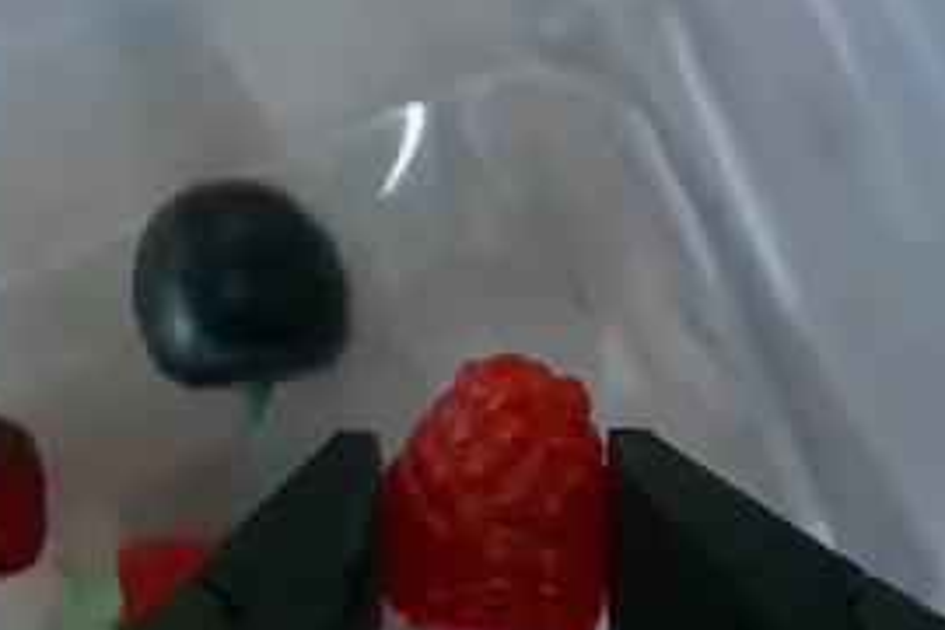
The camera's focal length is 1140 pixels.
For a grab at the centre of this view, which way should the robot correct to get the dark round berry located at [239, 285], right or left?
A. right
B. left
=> B
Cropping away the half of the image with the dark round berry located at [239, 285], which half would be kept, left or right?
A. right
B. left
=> A
